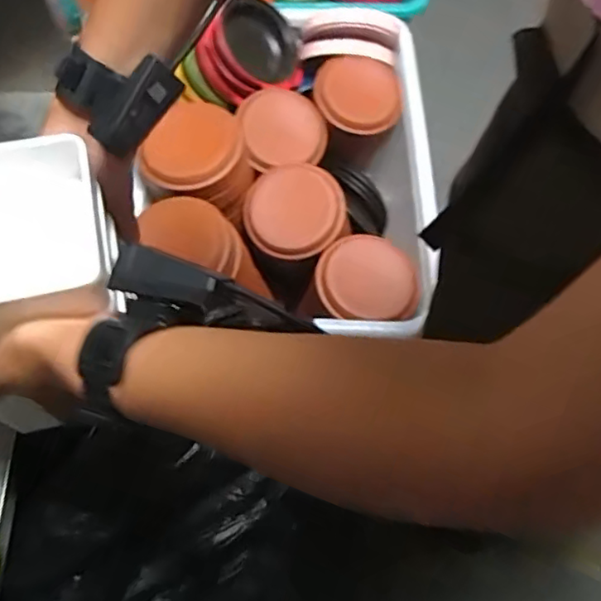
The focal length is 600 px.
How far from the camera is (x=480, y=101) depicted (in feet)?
5.94

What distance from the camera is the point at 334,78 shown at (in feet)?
3.62

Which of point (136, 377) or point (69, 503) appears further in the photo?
point (69, 503)

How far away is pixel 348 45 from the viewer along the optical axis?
1156mm

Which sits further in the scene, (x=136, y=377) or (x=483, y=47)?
(x=483, y=47)

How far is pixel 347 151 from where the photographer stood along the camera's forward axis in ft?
4.16

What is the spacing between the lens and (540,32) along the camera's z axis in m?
0.48

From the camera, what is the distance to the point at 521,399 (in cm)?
19.9

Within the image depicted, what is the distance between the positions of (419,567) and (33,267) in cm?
101.3

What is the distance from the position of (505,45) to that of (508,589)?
1.50 m

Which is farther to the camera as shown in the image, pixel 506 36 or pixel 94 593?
pixel 506 36

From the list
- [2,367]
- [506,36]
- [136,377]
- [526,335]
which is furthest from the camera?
[506,36]

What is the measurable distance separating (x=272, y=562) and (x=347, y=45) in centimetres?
94.6

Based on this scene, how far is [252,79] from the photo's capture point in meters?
1.10

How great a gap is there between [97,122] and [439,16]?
1753 millimetres

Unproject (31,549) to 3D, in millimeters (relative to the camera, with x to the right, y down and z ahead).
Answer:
(-260, 240, 575)

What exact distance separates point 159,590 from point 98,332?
1.205ft

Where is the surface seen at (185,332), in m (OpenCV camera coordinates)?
(-0.059, 0.016, 0.304)

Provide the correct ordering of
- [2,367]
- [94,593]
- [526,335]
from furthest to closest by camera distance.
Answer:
1. [94,593]
2. [2,367]
3. [526,335]

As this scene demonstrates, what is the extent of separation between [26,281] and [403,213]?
3.001ft

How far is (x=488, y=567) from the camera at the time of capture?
3.676ft

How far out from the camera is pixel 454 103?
185.1 cm

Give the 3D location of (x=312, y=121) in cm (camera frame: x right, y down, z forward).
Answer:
(2.2, -32.8, 109.1)
